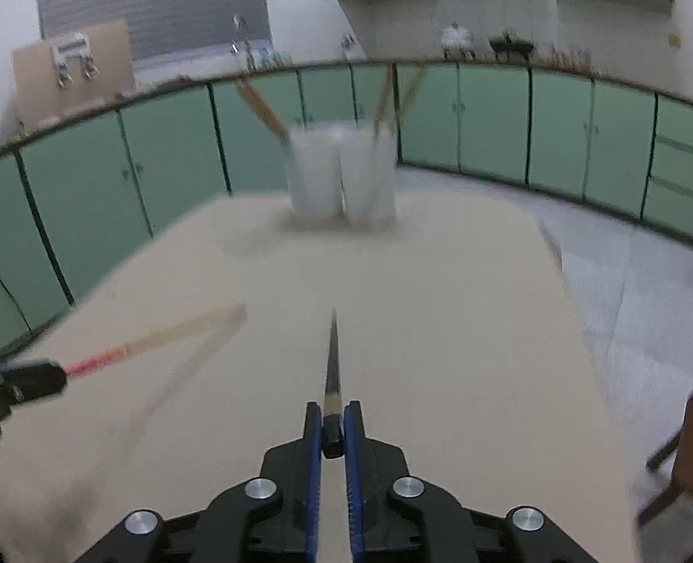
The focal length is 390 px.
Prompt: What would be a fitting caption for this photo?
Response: A robot gripper holds a slim, pointed object above a pale table in a kitchen.

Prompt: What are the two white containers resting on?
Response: The two white containers are resting on the beige table.

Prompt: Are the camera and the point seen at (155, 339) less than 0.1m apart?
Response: no

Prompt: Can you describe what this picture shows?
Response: A black gripper holds a thin dark-tipped object over a beige table with two white containers at the far end, while another stick is held at the left and green cabinets line the room behind.

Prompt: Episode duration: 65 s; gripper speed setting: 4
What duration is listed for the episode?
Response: 65 s

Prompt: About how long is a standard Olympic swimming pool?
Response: 50 metres

